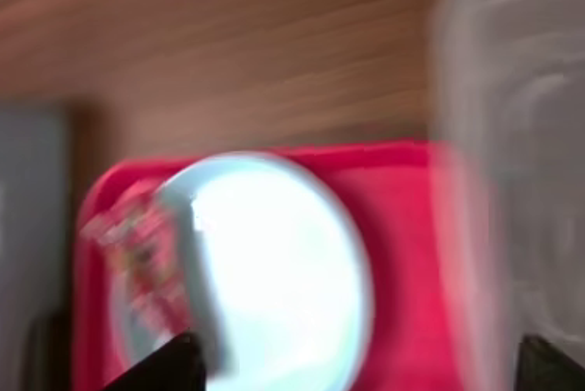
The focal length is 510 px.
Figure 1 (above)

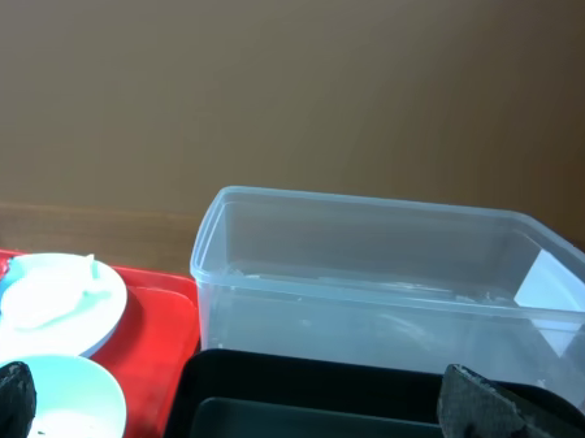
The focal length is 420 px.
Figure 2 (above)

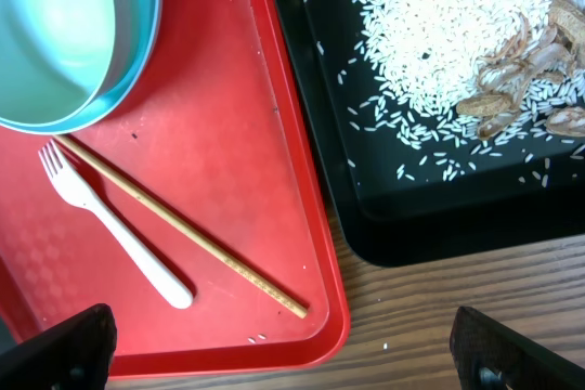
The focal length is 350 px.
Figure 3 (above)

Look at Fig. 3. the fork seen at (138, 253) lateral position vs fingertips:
left by 11 cm
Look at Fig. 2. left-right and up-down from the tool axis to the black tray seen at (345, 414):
right by 8 cm, down by 18 cm
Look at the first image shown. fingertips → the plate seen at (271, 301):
24 cm
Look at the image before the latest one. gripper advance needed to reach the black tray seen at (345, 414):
16 cm
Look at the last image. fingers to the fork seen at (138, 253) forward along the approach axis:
15 cm
